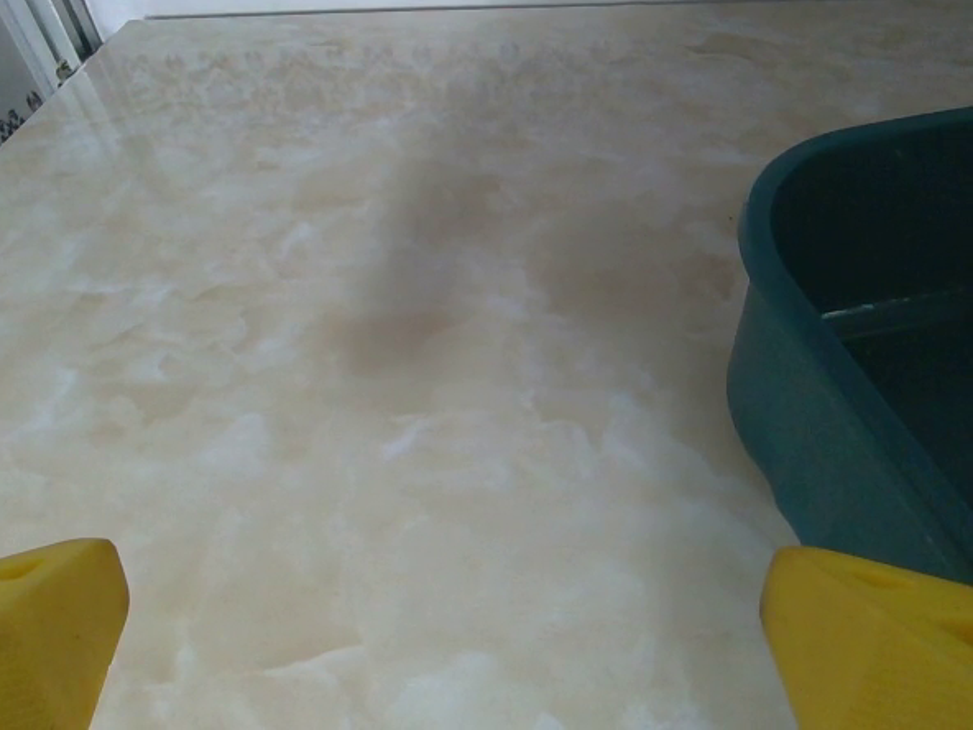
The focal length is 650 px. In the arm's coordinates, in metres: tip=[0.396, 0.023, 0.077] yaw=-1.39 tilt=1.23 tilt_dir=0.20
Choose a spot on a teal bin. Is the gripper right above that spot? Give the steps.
Teal bin: pixel (850, 369)
Where the gripper would land: (451, 703)
Error right in the image ≈ 0.074 m
Error up in the image ≈ 0.037 m
Image right, in the arm's axes = (cos(yaw), sin(yaw)) = (cos(-1.39), sin(-1.39)) = (0.180, -0.984)
Image up, in the arm's axes = (-sin(yaw), cos(yaw)) = (0.984, 0.180)
Move = error right × image right + error up × image up = 0.074 × (0.180, -0.984) + 0.037 × (0.984, 0.180) = (0.050, -0.066) m
Goal = tip + move = (0.396, 0.023) + (0.050, -0.066) = (0.446, -0.043) m
Length of the move = √(0.050² + (-0.066)²) = 0.083 m
Lined up (within 0.02 m)? 0.083 ≥ 0.02, so no
